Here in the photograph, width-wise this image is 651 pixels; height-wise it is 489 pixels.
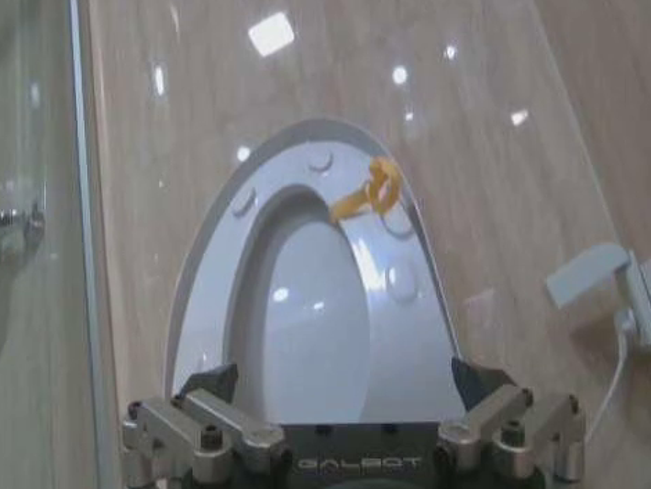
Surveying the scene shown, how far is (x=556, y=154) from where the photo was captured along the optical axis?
76.6 cm

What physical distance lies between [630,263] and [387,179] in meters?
0.356

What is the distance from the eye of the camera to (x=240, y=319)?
638 millimetres

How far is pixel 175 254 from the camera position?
102.4 cm

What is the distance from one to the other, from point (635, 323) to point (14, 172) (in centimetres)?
141.1

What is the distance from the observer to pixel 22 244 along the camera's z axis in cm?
115.4

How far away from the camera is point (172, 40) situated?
44.74 inches

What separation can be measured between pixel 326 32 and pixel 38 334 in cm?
85.6

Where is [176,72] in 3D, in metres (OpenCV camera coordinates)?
(-0.367, -0.318, 1.117)

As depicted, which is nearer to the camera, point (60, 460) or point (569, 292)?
point (569, 292)

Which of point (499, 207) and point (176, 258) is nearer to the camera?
point (499, 207)

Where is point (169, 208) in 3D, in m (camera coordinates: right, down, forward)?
(-0.362, -0.062, 1.056)

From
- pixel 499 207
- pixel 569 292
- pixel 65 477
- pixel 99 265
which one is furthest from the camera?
pixel 99 265

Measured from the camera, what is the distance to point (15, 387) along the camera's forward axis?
1065 millimetres

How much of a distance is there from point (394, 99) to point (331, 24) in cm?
21.5

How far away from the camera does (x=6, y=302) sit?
1144 millimetres

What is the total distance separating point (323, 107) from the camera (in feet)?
3.222

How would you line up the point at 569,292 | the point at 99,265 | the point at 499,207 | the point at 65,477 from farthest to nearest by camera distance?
the point at 99,265 → the point at 65,477 → the point at 499,207 → the point at 569,292

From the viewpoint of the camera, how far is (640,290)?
62.2cm

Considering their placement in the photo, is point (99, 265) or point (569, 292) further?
point (99, 265)

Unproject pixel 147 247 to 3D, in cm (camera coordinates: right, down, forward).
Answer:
(-41.2, 0.5, 105.2)

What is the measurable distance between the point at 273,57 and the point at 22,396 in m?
0.828

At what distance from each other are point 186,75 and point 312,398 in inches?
30.25
